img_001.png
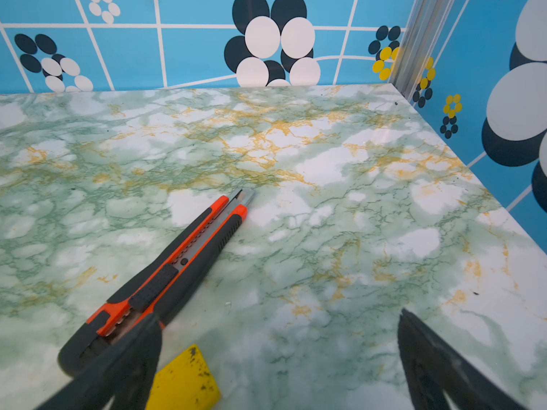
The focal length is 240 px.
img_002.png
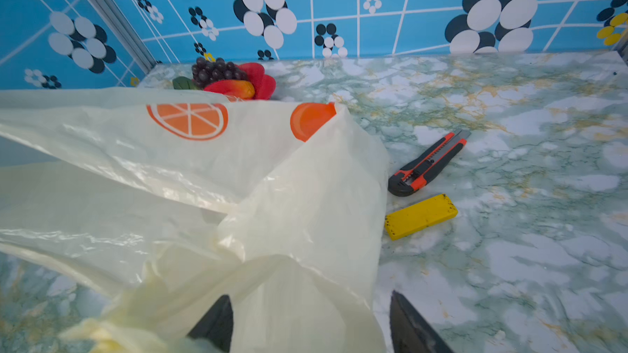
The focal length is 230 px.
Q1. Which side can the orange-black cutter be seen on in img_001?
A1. Left.

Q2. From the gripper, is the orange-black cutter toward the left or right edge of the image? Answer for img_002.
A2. Right.

